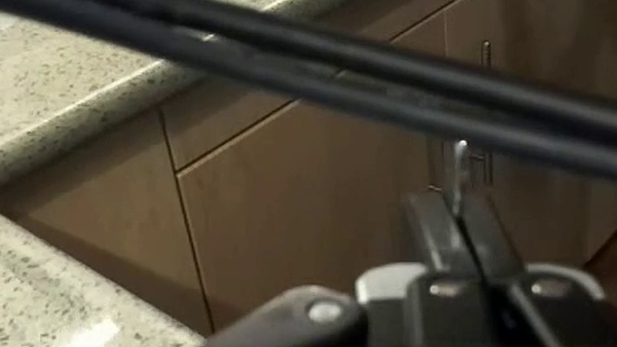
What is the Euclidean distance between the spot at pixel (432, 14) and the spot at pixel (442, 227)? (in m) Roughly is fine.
0.84 m
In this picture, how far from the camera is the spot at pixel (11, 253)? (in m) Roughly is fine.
0.48 m
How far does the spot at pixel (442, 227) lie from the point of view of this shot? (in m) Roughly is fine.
0.15 m
